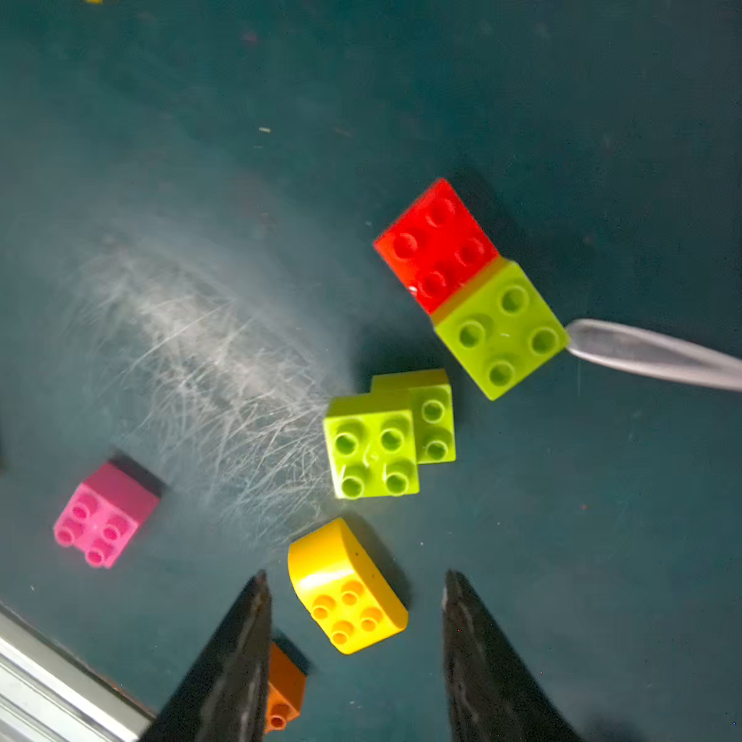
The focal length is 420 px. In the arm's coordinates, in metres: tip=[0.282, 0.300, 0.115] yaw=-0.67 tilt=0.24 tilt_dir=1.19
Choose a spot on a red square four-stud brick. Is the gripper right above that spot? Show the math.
Red square four-stud brick: pixel (436, 242)
Where the gripper would land: (357, 481)
Gap right in the image ≈ 0.025 m
Gap up in the image ≈ 0.076 m
Image right, in the arm's axes = (cos(yaw), sin(yaw)) = (cos(-0.67), sin(-0.67)) = (0.784, -0.621)
Image up, in the arm's axes = (-sin(yaw), cos(yaw)) = (0.621, 0.784)
Move = gap right × image right + gap up × image up = 0.025 × (0.784, -0.621) + 0.076 × (0.621, 0.784) = (0.067, 0.044) m
Goal = tip + move = (0.282, 0.300) + (0.067, 0.044) = (0.349, 0.344) m
Length of the move = √(0.067² + 0.044²) = 0.080 m
Lined up (within 0.02 m)? 0.080 ≥ 0.02, so no
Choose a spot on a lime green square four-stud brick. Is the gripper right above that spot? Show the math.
Lime green square four-stud brick: pixel (501, 329)
Where the gripper would land: (357, 481)
Gap right in the image ≈ 0.045 m
Gap up in the image ≈ 0.051 m
Image right, in the arm's axes = (cos(yaw), sin(yaw)) = (cos(-0.67), sin(-0.67)) = (0.784, -0.621)
Image up, in the arm's axes = (-sin(yaw), cos(yaw)) = (0.621, 0.784)
Move = gap right × image right + gap up × image up = 0.045 × (0.784, -0.621) + 0.051 × (0.621, 0.784) = (0.067, 0.012) m
Goal = tip + move = (0.282, 0.300) + (0.067, 0.012) = (0.349, 0.312) m
Length of the move = √(0.067² + 0.012²) = 0.068 m
Lined up (within 0.02 m)? 0.068 ≥ 0.02, so no
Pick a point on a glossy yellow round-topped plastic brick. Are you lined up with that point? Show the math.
Glossy yellow round-topped plastic brick: pixel (346, 588)
Where the gripper would land: (357, 481)
Gap right in the image ≈ -0.005 m
Gap up in the image ≈ -0.063 m
Image right, in the arm's axes = (cos(yaw), sin(yaw)) = (cos(-0.67), sin(-0.67)) = (0.784, -0.621)
Image up, in the arm's axes = (-sin(yaw), cos(yaw)) = (0.621, 0.784)
Move = gap right × image right + gap up × image up = -0.005 × (0.784, -0.621) + (-0.063) × (0.621, 0.784) = (-0.043, -0.046) m
Goal = tip + move = (0.282, 0.300) + (-0.043, -0.046) = (0.239, 0.254) m
Length of the move = √((-0.043)² + (-0.046)²) = 0.063 m
Lined up (within 0.02 m)? 0.063 ≥ 0.02, so no
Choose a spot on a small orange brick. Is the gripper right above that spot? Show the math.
Small orange brick: pixel (284, 690)
Where the gripper would land: (357, 481)
Gap right in the image ≈ -0.037 m
Gap up in the image ≈ -0.132 m
Image right, in the arm's axes = (cos(yaw), sin(yaw)) = (cos(-0.67), sin(-0.67)) = (0.784, -0.621)
Image up, in the arm's axes = (-sin(yaw), cos(yaw)) = (0.621, 0.784)
Move = gap right × image right + gap up × image up = -0.037 × (0.784, -0.621) + (-0.132) × (0.621, 0.784) = (-0.111, -0.081) m
Goal = tip + move = (0.282, 0.300) + (-0.111, -0.081) = (0.171, 0.219) m
Length of the move = √((-0.111)² + (-0.081)²) = 0.137 m
Lined up (within 0.02 m)? 0.137 ≥ 0.02, so no
